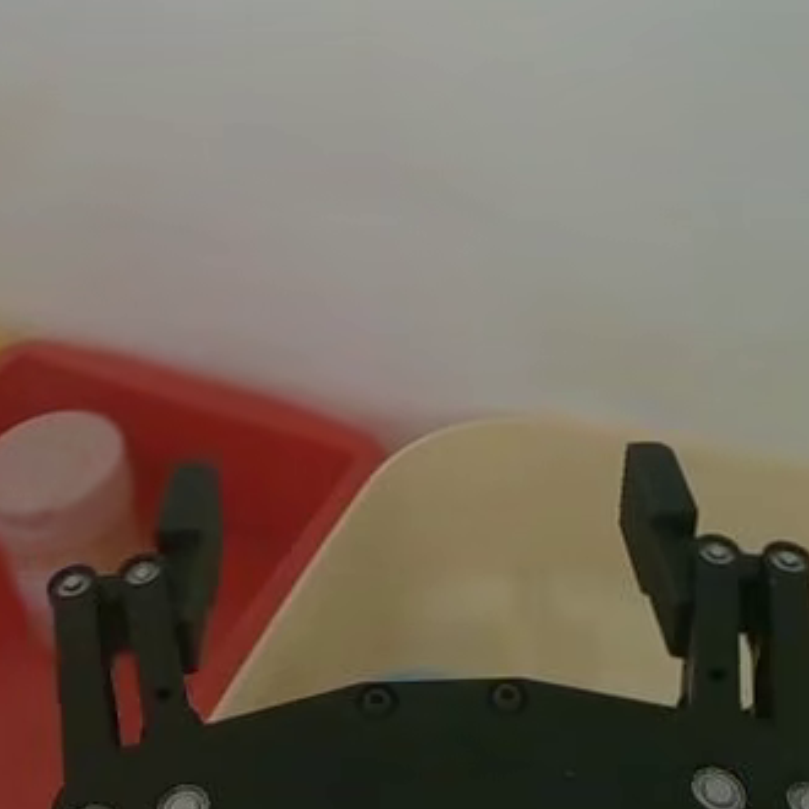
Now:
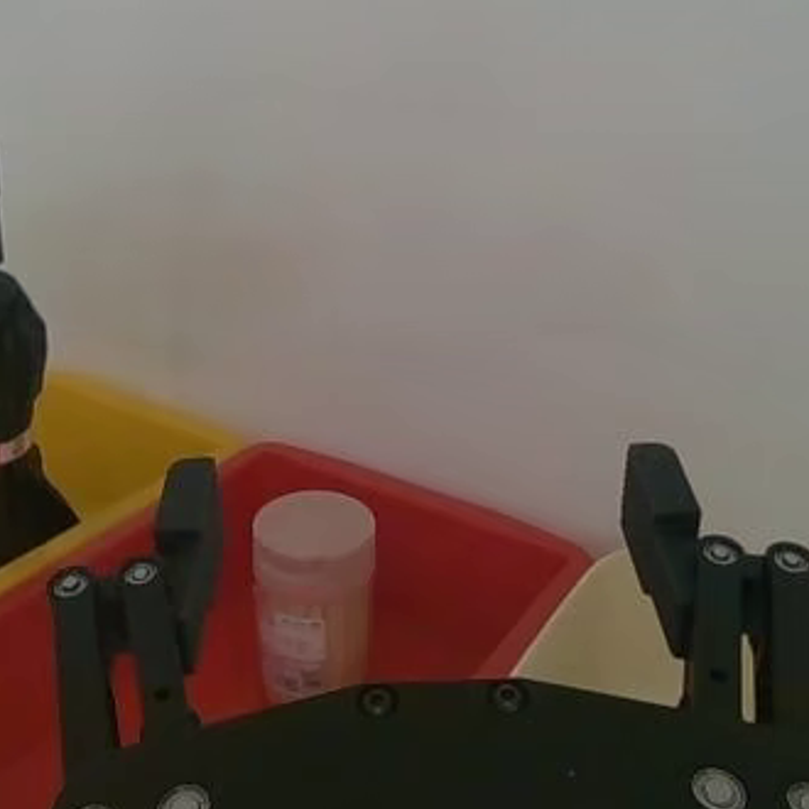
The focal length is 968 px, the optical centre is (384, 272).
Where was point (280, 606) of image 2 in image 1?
[17, 562]
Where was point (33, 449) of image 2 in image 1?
out of view
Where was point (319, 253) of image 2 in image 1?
[31, 118]
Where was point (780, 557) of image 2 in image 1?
on the gripper
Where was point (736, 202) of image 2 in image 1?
[495, 16]
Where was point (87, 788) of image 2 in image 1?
on the gripper
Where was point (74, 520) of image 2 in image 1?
out of view
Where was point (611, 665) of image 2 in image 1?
[416, 561]
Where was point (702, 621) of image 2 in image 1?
on the gripper
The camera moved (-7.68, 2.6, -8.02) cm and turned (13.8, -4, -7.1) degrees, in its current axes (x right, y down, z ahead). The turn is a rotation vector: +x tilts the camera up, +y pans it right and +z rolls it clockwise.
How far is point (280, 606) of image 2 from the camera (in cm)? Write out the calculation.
In image 1: (17, 562)
Lens distortion: small
Without the rotation = (17, 562) rotated by (-13.8, 4, 7.1) degrees = (9, 779)
Shift in x = 9 - 280 = -271 px
Pixels from centre = 9 - 384 = -375 px
Depth = (focal length · move right - pixels from centre · move ahead) / shift = (968 · (-7.68) - (-375) · (-8.02)) / (-271) = (-7434.24 - 3007.5) / (-271) = -10441.74 / (-271) = 38.5 cm
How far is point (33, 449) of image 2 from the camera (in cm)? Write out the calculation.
In image 1: out of view, so can't triangulate
Depth ≈ 44.8 cm
